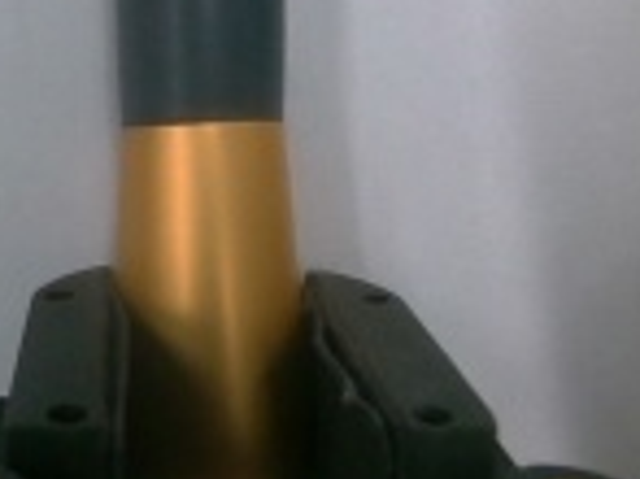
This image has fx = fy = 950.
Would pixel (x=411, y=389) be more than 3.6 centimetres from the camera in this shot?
yes

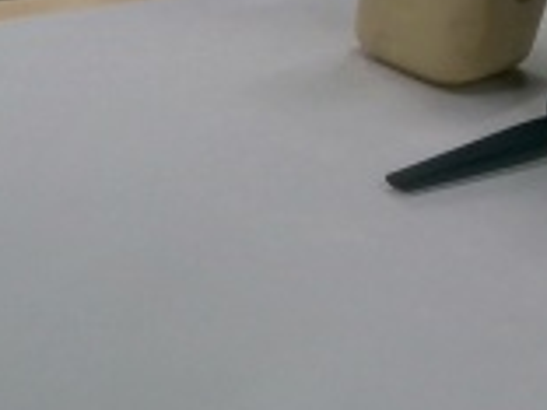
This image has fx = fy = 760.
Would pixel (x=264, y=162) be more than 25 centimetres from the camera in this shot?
yes

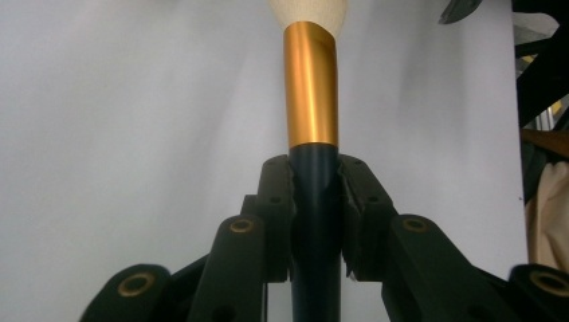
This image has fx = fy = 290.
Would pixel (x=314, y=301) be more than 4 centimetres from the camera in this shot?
yes

